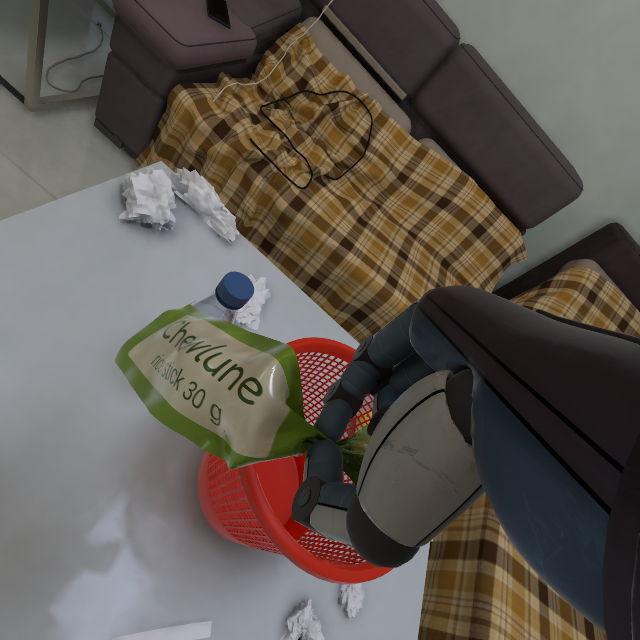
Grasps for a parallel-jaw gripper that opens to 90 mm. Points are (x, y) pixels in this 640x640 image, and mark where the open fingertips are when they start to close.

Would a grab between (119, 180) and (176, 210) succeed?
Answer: Yes

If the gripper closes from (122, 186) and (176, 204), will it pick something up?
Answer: Yes

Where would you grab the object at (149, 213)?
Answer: [[121, 188], [177, 204]]

